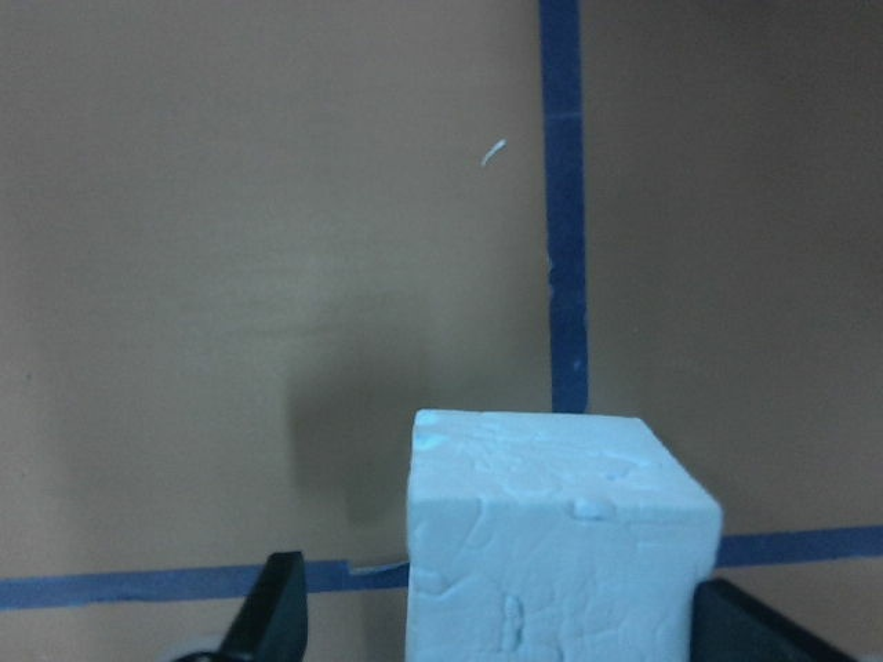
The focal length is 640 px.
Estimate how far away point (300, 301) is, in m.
0.169
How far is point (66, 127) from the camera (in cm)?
16.0
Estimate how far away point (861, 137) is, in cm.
16.3
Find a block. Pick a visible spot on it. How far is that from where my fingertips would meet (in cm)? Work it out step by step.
Where the fingertips would meet: at (494, 562), depth ≈ 16.0 cm
Block: at (560, 538), depth ≈ 12.0 cm
Ahead = object depth - fingertip depth = 12.0 - 16.0 = -4.0 cm
Right of the fingertips ≈ 0.9 cm
Down from the fingertips ≈ -1.9 cm
Distance = √(ahead² + right² + down²) = √((-4.0)² + 0.9² + (-1.9)²) = 4.5 cm
